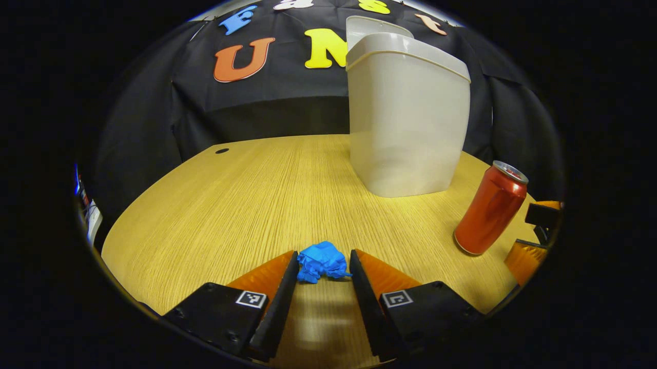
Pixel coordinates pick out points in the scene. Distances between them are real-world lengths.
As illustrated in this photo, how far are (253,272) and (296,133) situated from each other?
23.76 inches

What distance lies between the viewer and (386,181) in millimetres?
218

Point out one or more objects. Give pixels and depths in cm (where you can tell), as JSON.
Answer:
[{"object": "crumpled blue paper", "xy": [322, 261], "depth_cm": 12.6}, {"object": "red can", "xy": [491, 207]}, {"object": "wooden table", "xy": [246, 205], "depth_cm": 21.6}, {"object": "white bin", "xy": [408, 113], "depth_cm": 16.1}]

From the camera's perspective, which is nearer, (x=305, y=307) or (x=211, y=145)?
(x=305, y=307)

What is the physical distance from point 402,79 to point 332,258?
0.757ft

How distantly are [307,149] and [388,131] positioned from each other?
300 millimetres

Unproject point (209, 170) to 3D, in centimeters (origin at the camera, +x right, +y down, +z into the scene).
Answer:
(-29.6, -5.6, 33.6)

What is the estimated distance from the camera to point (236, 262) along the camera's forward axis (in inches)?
5.15

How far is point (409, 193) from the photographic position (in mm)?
230

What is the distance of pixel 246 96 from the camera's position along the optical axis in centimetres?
49.2

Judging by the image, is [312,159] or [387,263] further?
[312,159]

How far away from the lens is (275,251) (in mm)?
148

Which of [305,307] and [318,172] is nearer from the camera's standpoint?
[305,307]

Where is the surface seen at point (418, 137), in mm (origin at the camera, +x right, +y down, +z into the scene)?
(119, -77, 179)

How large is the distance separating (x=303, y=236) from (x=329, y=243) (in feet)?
0.121

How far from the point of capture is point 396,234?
0.543ft

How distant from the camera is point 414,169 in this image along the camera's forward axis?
8.13 inches

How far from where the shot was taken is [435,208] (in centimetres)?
20.3
